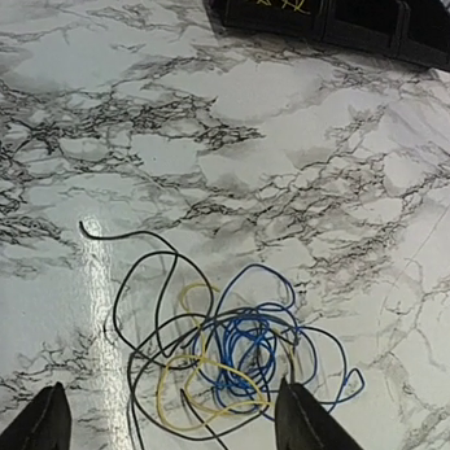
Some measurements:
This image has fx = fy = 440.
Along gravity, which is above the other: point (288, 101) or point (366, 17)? point (366, 17)
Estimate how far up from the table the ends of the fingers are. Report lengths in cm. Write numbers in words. nineteen centimetres
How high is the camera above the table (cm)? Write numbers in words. twenty-nine centimetres
